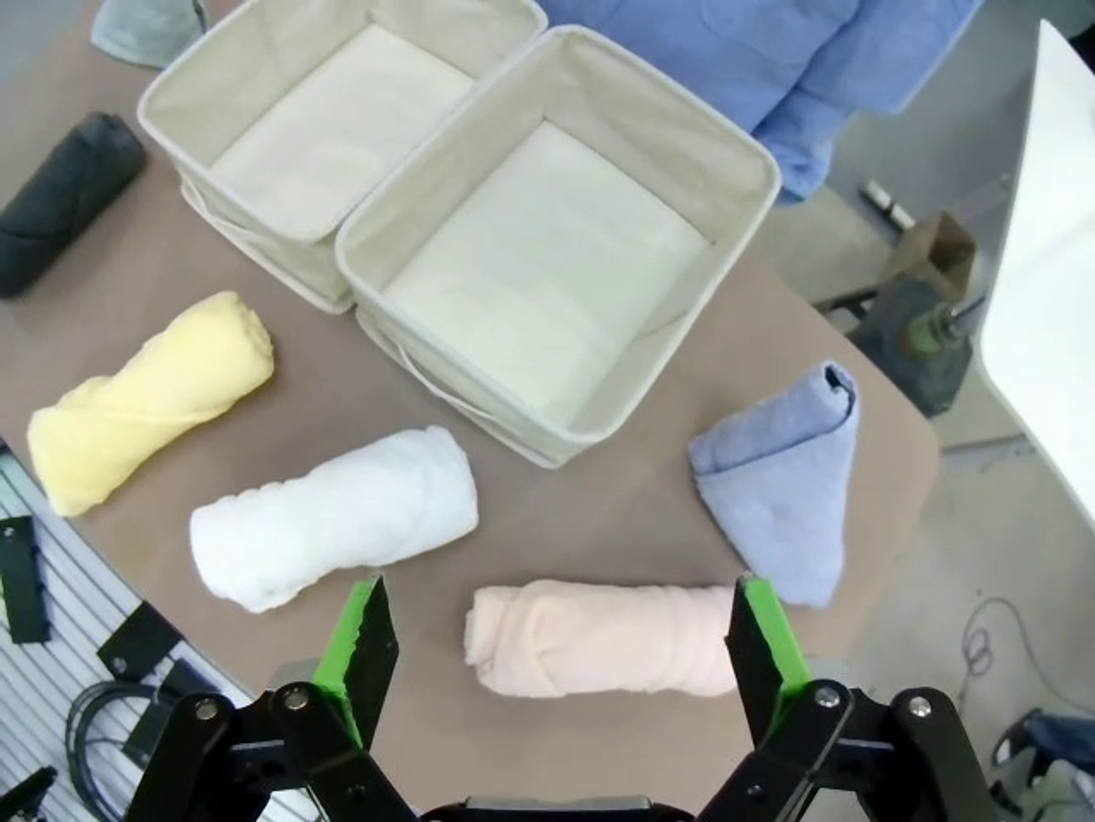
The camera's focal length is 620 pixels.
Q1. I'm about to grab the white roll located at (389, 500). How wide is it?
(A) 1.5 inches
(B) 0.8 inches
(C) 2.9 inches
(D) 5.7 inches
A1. C

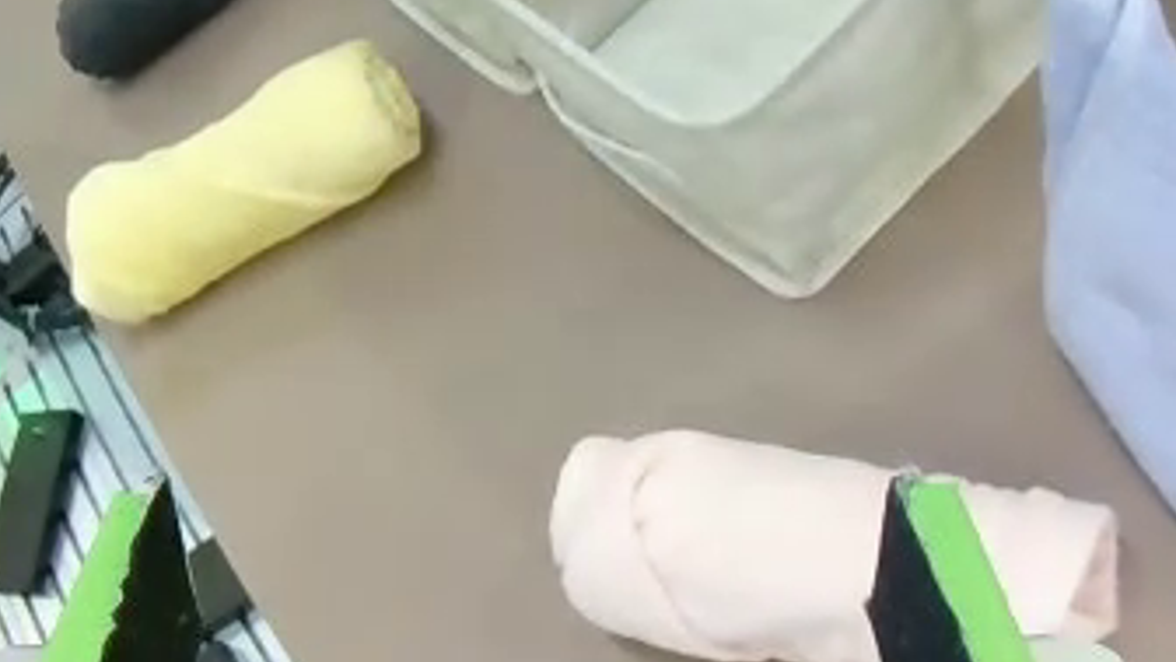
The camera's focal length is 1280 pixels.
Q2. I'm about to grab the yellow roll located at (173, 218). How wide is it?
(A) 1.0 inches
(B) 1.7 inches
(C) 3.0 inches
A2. C

